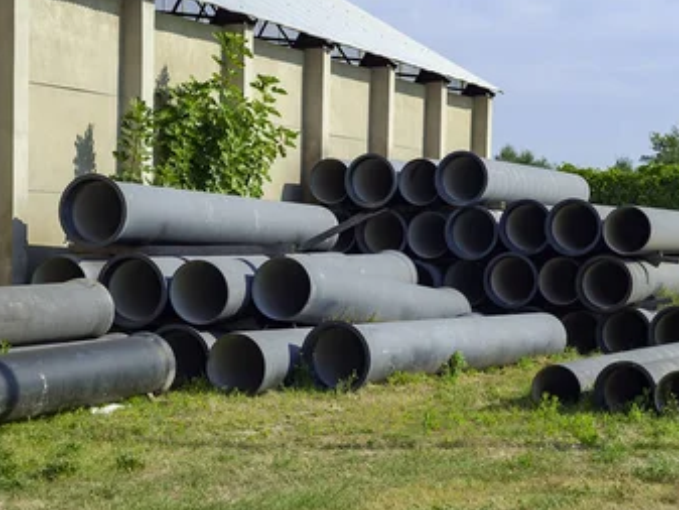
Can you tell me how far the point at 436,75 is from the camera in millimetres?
22262

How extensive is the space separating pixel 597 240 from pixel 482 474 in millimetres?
7318

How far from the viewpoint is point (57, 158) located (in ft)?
46.3

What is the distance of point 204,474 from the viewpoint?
746 cm

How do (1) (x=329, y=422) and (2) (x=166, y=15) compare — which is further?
(2) (x=166, y=15)

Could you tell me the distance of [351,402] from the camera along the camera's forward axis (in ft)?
34.1

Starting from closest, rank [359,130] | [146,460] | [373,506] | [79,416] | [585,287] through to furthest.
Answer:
[373,506], [146,460], [79,416], [585,287], [359,130]

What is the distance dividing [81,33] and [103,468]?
7.91 metres

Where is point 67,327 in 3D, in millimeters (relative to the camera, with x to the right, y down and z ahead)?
(-2284, 610, 10511)

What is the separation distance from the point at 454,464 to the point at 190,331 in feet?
13.9

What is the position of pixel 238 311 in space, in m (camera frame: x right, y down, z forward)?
(-0.94, 0.53, 11.66)

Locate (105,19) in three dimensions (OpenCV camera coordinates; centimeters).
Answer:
(-276, -278, 1479)

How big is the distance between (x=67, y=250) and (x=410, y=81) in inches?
379

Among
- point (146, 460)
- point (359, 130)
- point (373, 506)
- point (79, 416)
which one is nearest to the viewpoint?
point (373, 506)

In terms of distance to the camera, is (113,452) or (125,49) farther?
(125,49)

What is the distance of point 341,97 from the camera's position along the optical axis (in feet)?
64.5

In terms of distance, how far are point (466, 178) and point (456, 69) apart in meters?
8.49

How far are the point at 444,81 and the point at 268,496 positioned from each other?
54.4 feet

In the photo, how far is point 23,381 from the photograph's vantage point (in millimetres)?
8961

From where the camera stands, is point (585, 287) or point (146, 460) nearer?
point (146, 460)

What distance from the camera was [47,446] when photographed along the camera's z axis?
836 cm

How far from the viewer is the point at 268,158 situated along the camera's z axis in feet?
55.6

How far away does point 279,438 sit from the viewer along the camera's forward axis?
8.84 m
